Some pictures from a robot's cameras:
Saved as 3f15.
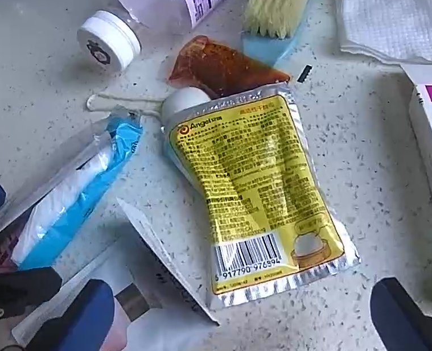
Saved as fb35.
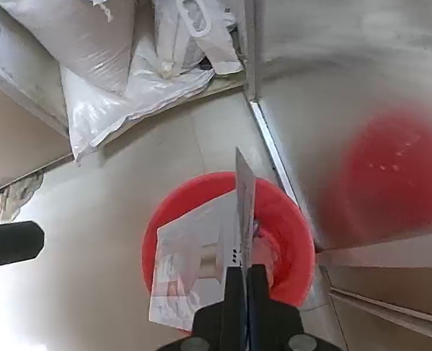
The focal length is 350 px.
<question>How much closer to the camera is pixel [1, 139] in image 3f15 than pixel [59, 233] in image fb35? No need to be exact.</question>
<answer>49 cm</answer>
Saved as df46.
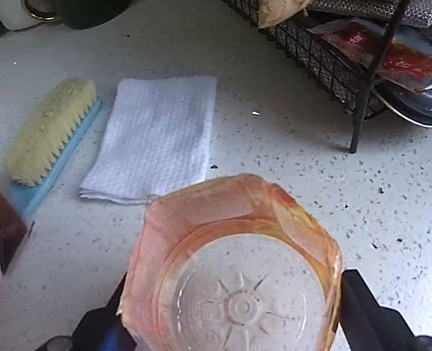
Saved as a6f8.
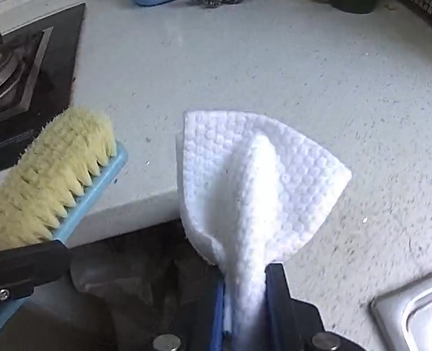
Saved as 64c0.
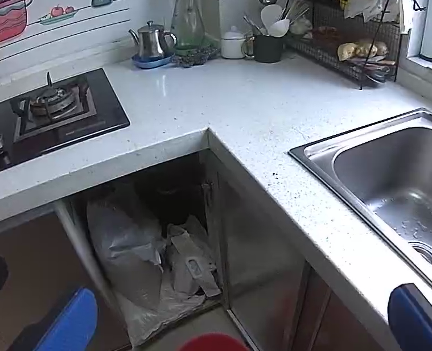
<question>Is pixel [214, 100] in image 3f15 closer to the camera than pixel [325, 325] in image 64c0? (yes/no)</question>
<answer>Yes</answer>
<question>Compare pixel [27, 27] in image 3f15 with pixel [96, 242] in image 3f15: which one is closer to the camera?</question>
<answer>Pixel [96, 242] in image 3f15</answer>
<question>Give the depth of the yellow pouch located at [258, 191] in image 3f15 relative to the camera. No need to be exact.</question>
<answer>16 cm</answer>
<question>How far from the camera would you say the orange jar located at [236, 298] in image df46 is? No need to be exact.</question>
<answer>8 cm</answer>
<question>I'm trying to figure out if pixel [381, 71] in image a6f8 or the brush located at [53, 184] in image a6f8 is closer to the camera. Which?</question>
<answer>The brush located at [53, 184] in image a6f8</answer>
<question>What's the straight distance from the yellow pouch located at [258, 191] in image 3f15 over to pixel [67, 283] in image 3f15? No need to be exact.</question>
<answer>11 cm</answer>
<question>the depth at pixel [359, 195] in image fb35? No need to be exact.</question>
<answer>27 cm</answer>
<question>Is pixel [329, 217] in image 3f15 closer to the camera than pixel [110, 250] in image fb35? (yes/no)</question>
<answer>Yes</answer>
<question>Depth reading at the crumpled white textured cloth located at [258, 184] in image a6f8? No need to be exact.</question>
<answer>11 cm</answer>
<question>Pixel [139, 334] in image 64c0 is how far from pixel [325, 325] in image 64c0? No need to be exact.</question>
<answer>69 cm</answer>
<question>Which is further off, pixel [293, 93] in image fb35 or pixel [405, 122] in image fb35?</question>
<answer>Pixel [293, 93] in image fb35</answer>
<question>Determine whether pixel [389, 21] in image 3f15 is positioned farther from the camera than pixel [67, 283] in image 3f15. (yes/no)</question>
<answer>Yes</answer>
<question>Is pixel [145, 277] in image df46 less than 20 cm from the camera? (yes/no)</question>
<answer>Yes</answer>
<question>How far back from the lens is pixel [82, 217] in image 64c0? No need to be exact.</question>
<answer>91 cm</answer>
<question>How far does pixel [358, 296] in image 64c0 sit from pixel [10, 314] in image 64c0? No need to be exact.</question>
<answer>82 cm</answer>
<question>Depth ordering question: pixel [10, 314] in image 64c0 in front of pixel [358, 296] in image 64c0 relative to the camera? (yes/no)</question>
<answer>No</answer>
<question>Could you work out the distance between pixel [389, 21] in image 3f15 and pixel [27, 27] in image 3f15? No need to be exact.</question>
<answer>31 cm</answer>
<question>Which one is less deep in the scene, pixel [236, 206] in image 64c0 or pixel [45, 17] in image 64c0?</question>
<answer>Pixel [236, 206] in image 64c0</answer>
